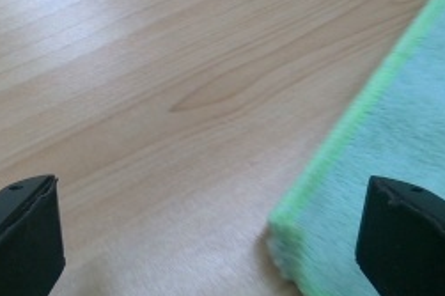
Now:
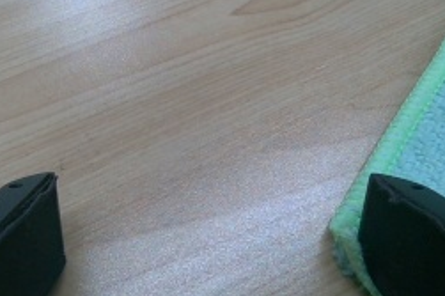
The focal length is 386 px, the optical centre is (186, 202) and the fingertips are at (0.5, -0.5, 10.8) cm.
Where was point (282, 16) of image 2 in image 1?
[217, 111]
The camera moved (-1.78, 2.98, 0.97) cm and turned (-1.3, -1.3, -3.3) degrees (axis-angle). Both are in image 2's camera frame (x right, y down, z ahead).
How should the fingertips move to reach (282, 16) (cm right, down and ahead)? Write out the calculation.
In image 1: (217, 111)
Lens distortion: small
Corrected for the turn = (217, 111) rotated by (1.3, 1.3, 3.3) degrees = (232, 104)
Parallax in y = 104 − 16 = 88 px
Pixels from centre = 104 − 202 = -98 px
Depth = (focal length × move down − pixels from centre × move ahead) / parallax = (386 × 2.98 − (-98) × 0.97) / 88 = (1150.28 − (-95.06)) / 88 = 1245.34 / 88 = 14.2 cm
Right of the camera = (x − centre x) × depth / focal length = (282 − 186) × 14.2 / 386 = 3.5 cm
Down from the camera = (y − centre y) × depth / focal length = (16 − 202) × 14.2 / 386 = -6.8 cm
From the fingertips = (right, down, depth) − fingertips = (3.5, -6.8, 14.2) − (0.5, -0.5, 10.8) = (3.0, -6.3, 3.4) cm
Would closing now pinch that exact spot? no
